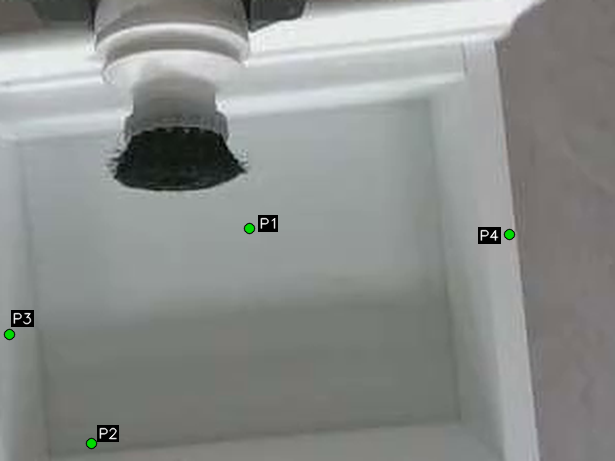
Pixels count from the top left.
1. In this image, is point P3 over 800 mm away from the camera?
No.
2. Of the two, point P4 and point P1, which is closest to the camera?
Point P4.
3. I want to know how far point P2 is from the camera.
518 mm.
